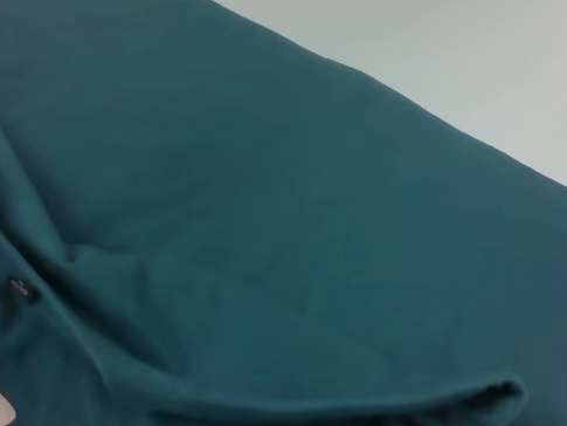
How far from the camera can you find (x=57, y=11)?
1.564 feet

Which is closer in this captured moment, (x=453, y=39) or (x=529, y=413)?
(x=529, y=413)

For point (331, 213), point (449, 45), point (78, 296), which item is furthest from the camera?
point (449, 45)

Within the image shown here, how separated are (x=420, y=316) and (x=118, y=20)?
287 millimetres

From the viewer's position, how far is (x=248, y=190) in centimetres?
38.8

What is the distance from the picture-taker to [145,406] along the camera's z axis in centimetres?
28.8

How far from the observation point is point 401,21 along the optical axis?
0.53 metres

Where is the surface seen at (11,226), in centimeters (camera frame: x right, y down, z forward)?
(-11.8, 0.6, 30.6)

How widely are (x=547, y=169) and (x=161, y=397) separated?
282 mm

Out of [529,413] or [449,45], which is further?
[449,45]

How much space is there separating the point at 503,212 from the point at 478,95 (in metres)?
0.11

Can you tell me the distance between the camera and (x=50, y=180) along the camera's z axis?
369 millimetres

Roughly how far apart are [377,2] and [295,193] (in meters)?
0.22

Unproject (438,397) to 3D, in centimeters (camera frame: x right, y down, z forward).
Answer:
(6.0, 7.2, 27.7)

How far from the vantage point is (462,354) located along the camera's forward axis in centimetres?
33.4

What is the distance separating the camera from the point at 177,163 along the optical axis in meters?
0.39

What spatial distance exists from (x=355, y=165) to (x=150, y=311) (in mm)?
160

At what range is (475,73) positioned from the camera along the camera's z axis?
49.5cm

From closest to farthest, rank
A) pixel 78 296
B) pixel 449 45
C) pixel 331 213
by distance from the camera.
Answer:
1. pixel 78 296
2. pixel 331 213
3. pixel 449 45

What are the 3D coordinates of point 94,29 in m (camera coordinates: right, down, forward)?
(-0.125, -0.121, 0.468)

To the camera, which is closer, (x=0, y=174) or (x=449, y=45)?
(x=0, y=174)

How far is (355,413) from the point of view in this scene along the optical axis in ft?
0.90

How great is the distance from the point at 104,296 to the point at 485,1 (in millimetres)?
407
